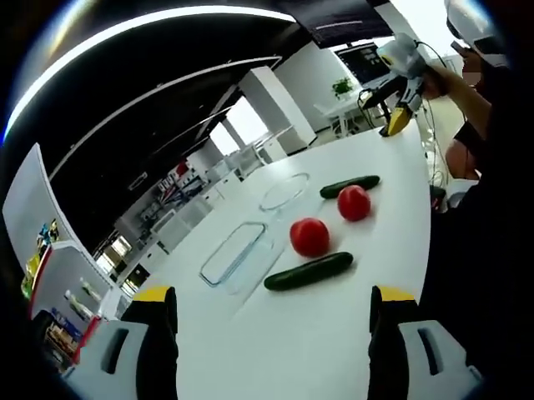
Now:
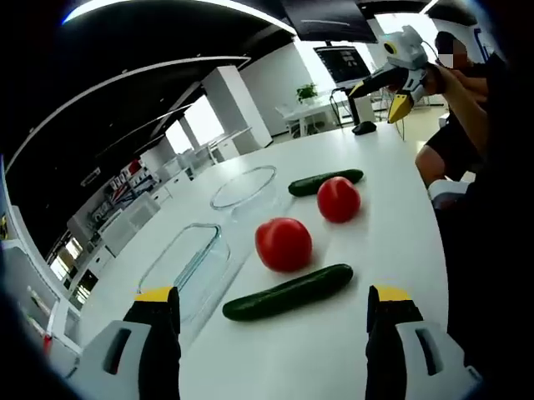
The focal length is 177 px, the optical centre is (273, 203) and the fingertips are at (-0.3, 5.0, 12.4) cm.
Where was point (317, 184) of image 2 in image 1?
[338, 191]
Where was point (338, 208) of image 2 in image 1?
[351, 211]
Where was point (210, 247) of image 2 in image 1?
[258, 240]
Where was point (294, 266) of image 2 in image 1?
[316, 253]
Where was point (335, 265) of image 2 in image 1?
[341, 252]
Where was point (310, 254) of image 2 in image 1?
[328, 245]
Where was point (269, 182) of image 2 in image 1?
[305, 188]
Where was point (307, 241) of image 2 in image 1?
[326, 235]
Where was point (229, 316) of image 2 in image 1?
[269, 287]
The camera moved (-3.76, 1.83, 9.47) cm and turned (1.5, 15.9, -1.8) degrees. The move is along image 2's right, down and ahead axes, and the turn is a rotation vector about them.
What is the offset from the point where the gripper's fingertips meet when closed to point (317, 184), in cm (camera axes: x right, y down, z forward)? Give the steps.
In image 1: (338, 191)
Lens distortion: too large to triangulate
Estimated depth ≈ 33.5 cm
Right of the camera ≈ 8.6 cm
Down from the camera ≈ -3.6 cm
From the fingertips = (right, down, depth) - fingertips = (8.6, -3.6, 33.5) - (-0.3, 5.0, 12.4) = (8.9, -8.6, 21.1) cm
If I closed now, would that point be between the fingertips? no
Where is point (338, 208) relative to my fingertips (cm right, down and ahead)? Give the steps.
In image 1: (351, 211)
Lens distortion: too large to triangulate
Estimated depth ≈ 23.7 cm
Right of the camera ≈ 9.2 cm
Down from the camera ≈ 0.8 cm
From the fingertips = (right, down, depth) - fingertips = (9.2, 0.8, 23.7) - (-0.3, 5.0, 12.4) = (9.5, -4.2, 11.3) cm
If I closed now, would that point be between the fingertips? no
